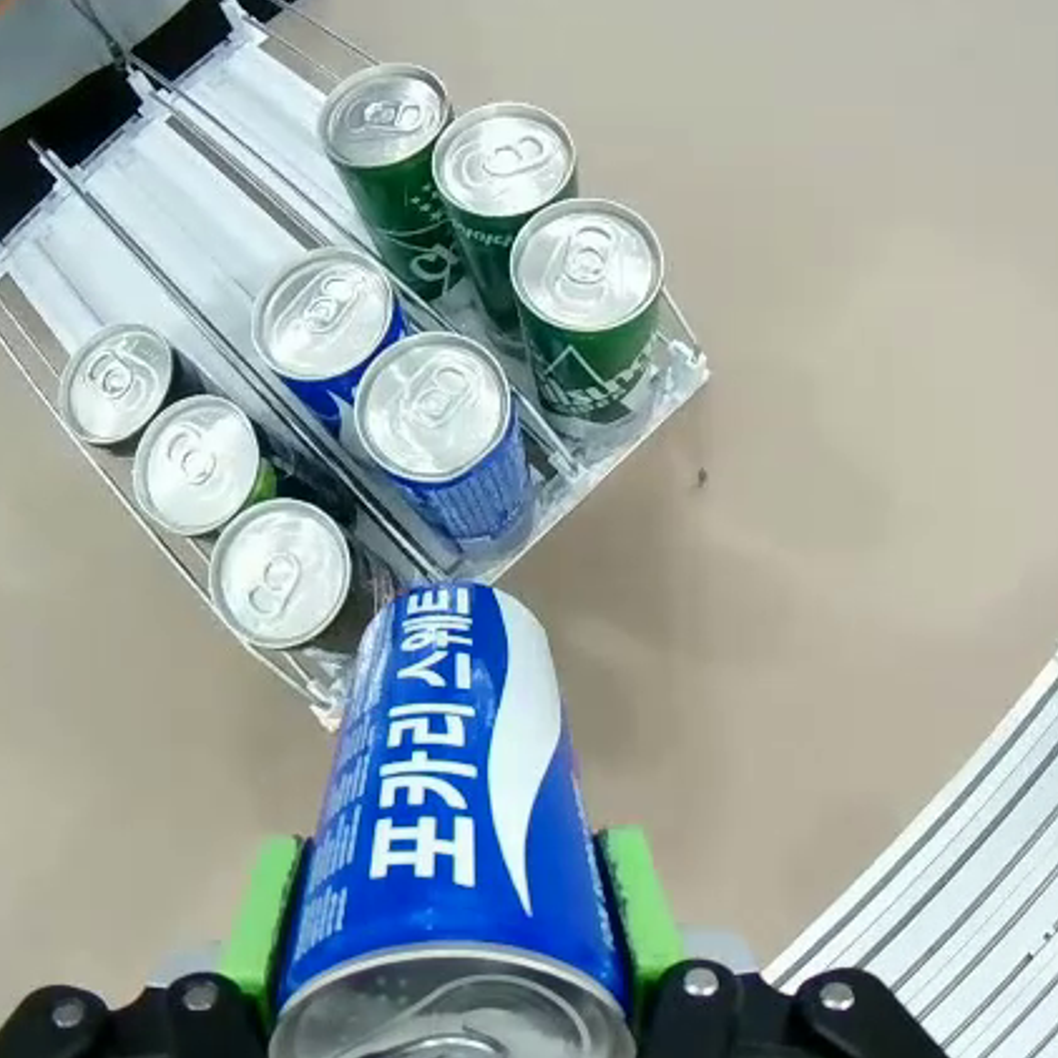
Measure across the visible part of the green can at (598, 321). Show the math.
True size ≈ 4.7 cm
Endpoints: (521, 321), (657, 321)
Size in pixels = 657 - 521 = 136 px
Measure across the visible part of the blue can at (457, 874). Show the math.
True size ≈ 4.2 cm
Endpoints: (305, 874), (599, 874)
Size in pixels = 599 - 305 = 294 px
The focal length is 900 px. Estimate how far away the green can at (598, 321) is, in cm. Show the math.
Depth = focal length * true size / size in pixels = 900 * 4.7 / 136 = 31.1 cm
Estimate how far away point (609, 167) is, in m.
0.447
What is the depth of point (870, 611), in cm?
39.3
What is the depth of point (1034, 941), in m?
0.469
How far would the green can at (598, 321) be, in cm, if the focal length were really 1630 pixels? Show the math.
Depth = focal length * true size / size in pixels = 1630 * 4.7 / 136 = 56.3 cm
